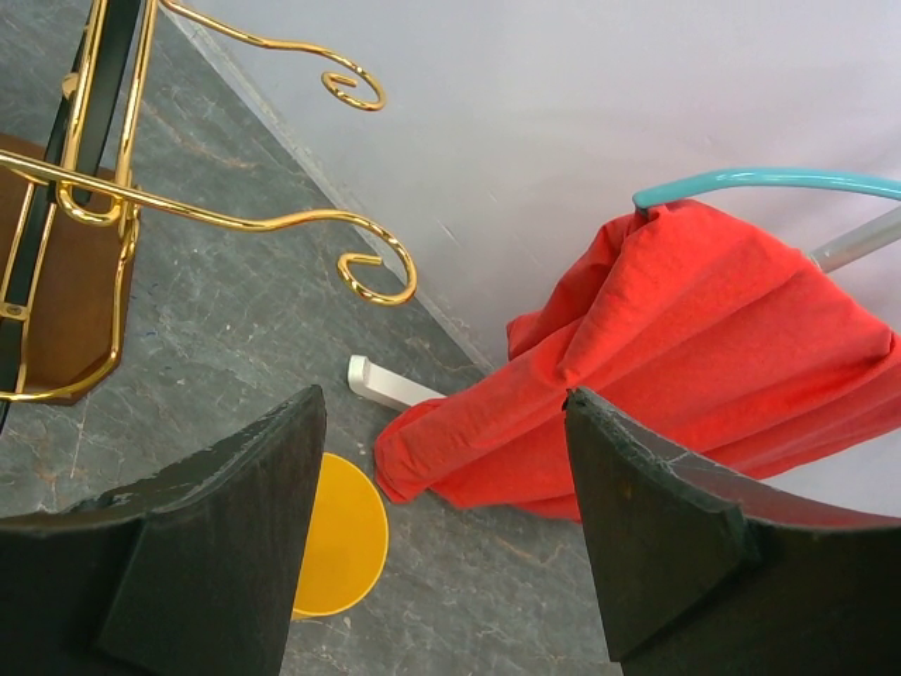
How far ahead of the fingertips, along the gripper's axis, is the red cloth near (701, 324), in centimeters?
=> 14.4 centimeters
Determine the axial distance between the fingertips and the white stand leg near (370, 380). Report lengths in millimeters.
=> 229 millimeters
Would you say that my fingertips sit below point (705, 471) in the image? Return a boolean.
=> False
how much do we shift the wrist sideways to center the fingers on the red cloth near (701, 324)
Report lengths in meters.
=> 0.162 meters to the right
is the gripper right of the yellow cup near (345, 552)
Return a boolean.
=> True
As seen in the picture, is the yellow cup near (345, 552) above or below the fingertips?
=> Below
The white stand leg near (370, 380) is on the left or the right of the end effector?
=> Left
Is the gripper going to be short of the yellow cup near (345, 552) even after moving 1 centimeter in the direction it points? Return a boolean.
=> True
